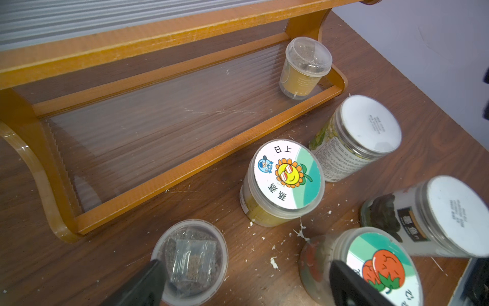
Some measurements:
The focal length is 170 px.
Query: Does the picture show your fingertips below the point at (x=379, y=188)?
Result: yes
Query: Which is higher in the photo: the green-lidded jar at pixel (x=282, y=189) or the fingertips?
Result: the green-lidded jar at pixel (x=282, y=189)
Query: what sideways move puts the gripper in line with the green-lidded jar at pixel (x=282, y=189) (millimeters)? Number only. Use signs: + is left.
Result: -39
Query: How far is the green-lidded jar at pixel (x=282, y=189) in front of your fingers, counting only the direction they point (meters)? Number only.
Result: 0.085
